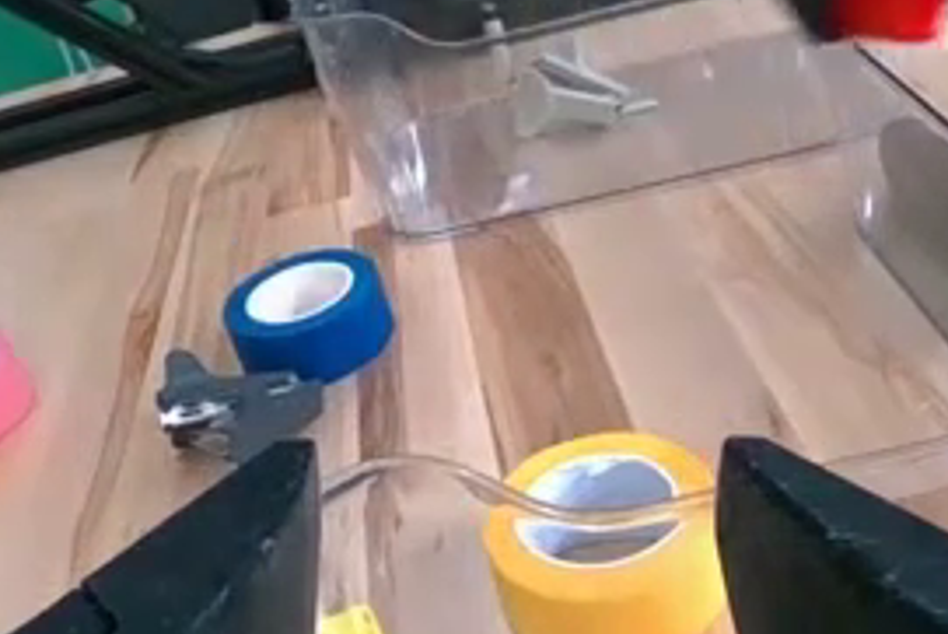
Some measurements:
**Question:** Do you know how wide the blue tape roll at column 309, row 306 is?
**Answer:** 59 millimeters.

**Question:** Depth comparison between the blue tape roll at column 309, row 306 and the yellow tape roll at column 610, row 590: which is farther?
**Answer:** The blue tape roll.

